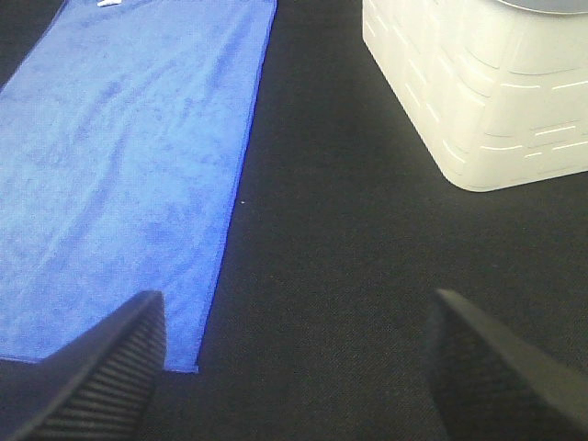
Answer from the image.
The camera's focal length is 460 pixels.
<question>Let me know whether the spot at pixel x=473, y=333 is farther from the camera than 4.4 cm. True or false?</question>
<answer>True</answer>
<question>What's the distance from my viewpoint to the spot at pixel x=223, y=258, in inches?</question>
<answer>15.4 in</answer>
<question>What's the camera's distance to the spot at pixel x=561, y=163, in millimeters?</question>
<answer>421 mm</answer>
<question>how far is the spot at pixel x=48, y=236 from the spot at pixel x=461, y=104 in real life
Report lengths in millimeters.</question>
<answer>373 mm</answer>
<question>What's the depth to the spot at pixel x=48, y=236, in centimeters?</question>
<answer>41.0 cm</answer>
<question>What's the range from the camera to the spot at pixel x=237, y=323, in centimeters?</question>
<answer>35.5 cm</answer>
